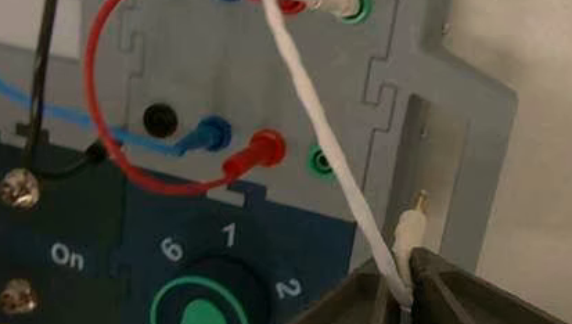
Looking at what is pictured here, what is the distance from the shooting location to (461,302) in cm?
10.1

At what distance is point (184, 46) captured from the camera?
0.759 feet

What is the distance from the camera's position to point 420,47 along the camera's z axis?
0.20 meters

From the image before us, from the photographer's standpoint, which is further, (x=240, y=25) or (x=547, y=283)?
(x=547, y=283)

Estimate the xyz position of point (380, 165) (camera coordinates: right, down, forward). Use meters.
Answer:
(0.035, 0.001, 0.213)

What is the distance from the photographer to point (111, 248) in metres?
0.27

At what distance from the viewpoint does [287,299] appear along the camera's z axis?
0.24 meters

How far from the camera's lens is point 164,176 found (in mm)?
249

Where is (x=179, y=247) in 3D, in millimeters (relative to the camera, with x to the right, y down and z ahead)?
(-43, 36, 255)

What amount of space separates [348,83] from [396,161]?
0.03m

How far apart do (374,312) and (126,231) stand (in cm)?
18.5

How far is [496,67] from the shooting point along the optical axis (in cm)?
27.1

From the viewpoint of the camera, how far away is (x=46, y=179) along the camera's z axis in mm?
271

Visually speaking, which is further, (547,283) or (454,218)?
(547,283)

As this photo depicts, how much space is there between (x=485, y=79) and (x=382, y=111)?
38 mm

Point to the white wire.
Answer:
[322,119]

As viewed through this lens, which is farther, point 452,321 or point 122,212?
point 122,212

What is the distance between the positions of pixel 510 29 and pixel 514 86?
27mm
